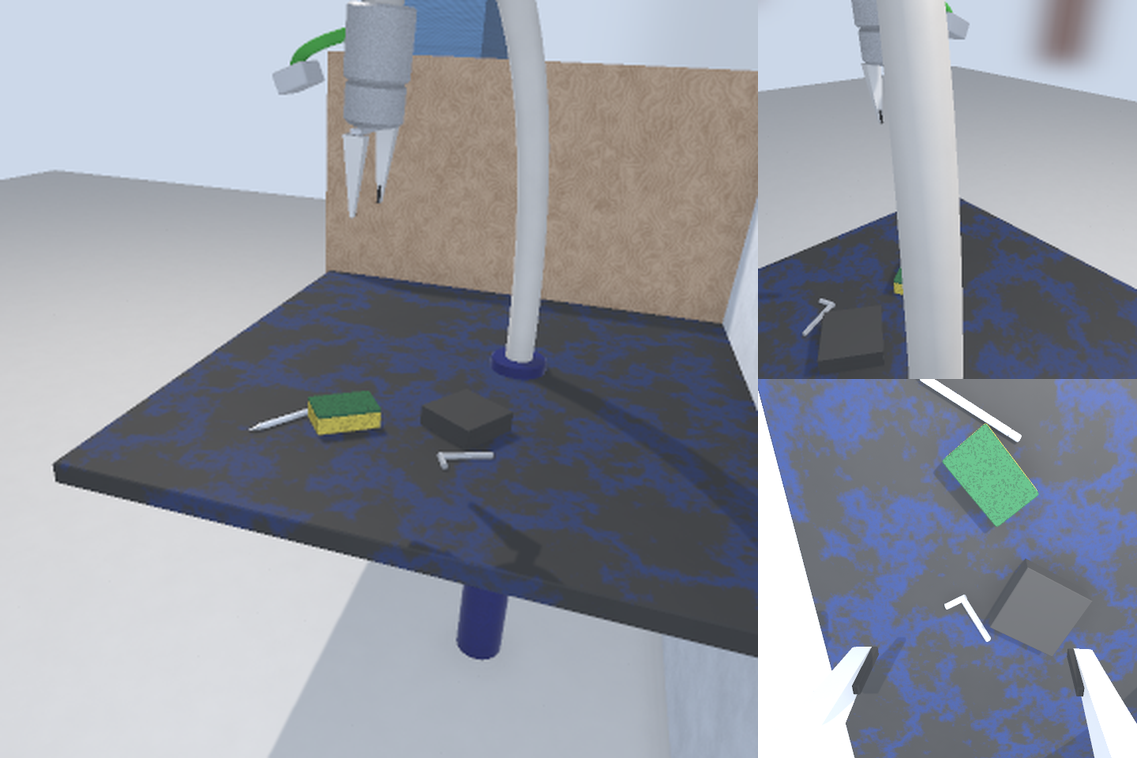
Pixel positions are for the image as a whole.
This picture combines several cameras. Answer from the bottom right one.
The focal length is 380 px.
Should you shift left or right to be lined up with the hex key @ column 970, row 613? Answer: left
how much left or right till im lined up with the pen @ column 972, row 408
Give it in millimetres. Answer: 18 left
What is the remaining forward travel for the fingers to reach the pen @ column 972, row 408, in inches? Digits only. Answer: 11.4
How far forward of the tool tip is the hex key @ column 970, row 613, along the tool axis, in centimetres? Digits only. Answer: 27.6
